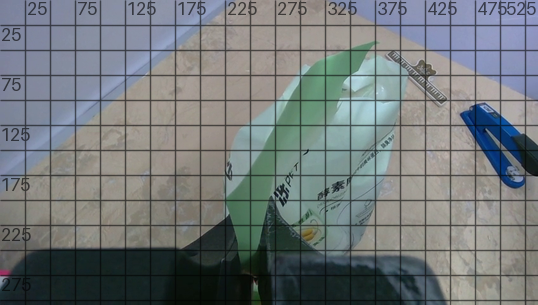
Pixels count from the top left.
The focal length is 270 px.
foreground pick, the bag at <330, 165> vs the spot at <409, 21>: the bag at <330, 165>
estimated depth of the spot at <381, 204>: 41.5 centimetres
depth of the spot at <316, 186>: 20.3 centimetres
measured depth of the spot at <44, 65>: 37.6 centimetres
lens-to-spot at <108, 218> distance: 37.4 centimetres
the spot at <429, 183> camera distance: 43.7 centimetres
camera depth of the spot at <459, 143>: 47.7 centimetres
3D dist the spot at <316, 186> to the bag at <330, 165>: 1.9 centimetres
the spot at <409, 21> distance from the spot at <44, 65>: 66.2 centimetres
